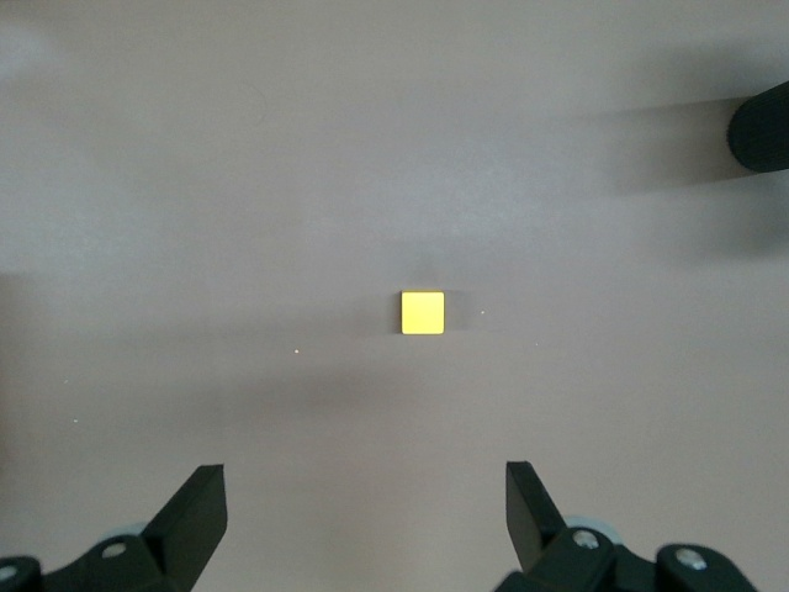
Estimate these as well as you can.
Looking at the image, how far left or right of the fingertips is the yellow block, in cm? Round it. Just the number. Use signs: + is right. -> 5
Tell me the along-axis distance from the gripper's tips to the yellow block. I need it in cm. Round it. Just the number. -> 42
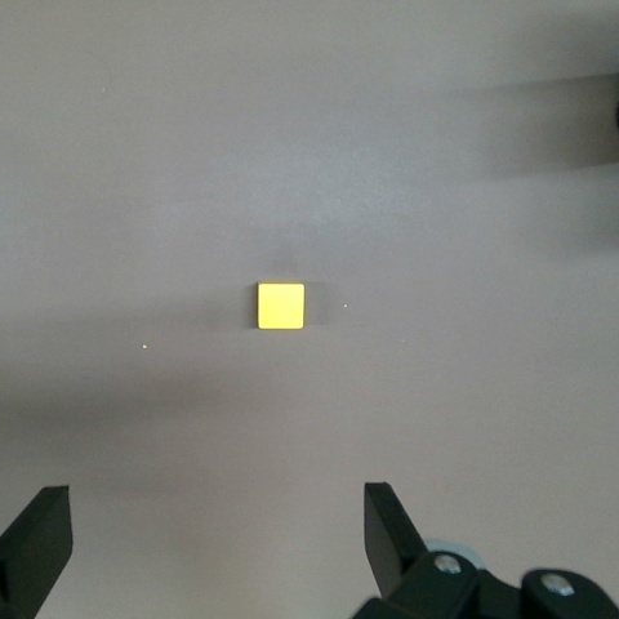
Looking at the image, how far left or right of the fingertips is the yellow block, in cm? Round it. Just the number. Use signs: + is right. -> 5
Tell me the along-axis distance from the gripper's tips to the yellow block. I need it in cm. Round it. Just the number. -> 40
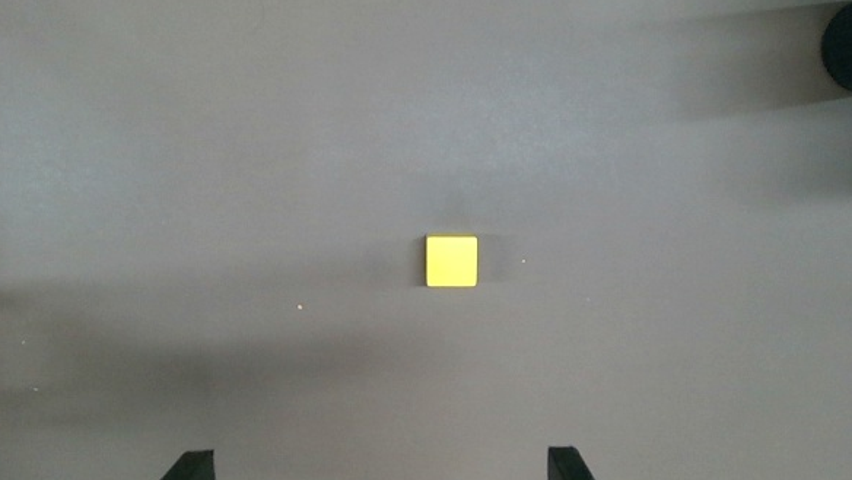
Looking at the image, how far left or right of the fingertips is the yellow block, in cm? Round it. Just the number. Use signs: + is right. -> 5
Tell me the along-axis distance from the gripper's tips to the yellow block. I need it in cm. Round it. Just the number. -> 41
